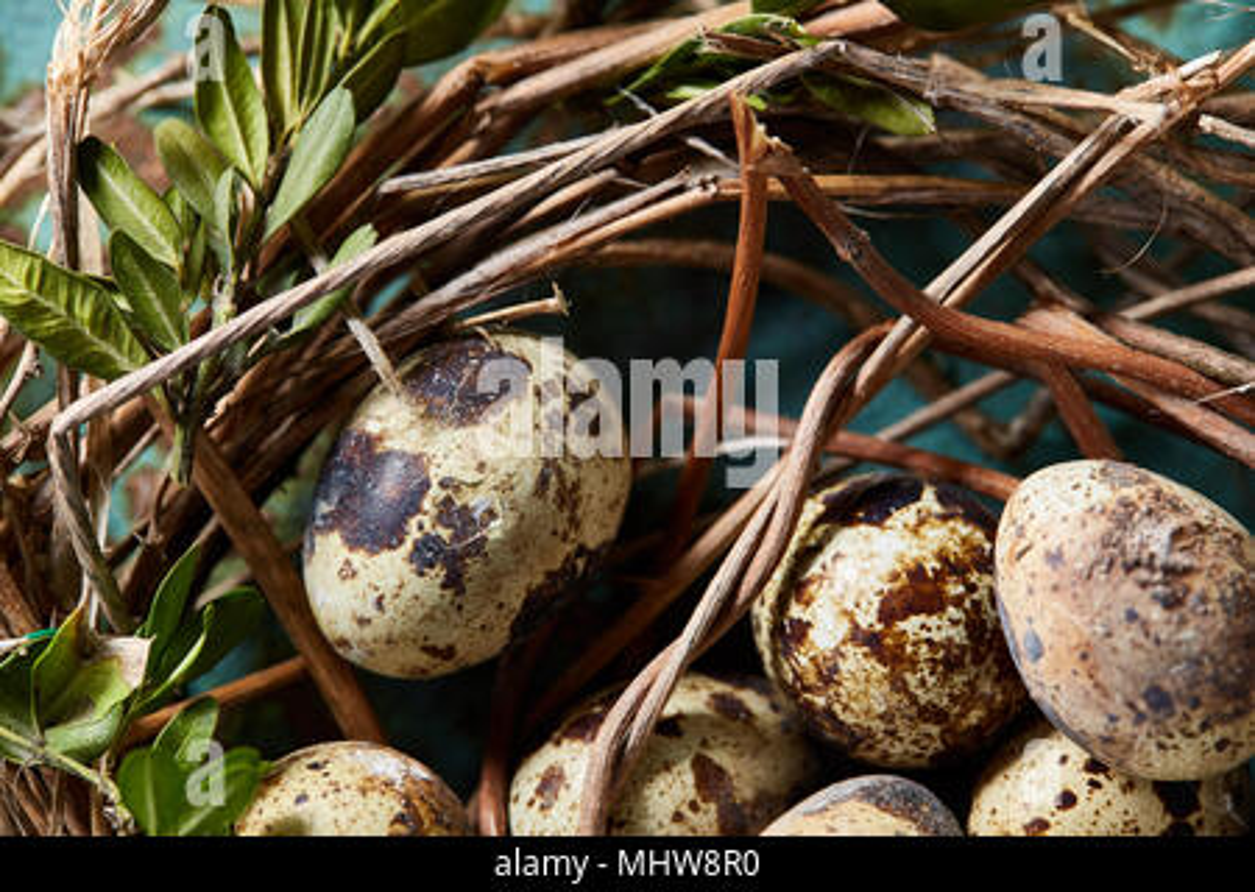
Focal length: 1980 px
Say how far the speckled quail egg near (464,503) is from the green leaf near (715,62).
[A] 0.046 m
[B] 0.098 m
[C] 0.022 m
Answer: A
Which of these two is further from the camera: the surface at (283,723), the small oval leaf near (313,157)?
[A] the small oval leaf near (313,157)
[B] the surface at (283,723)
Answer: B
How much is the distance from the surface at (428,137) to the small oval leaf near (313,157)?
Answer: 0.017 m
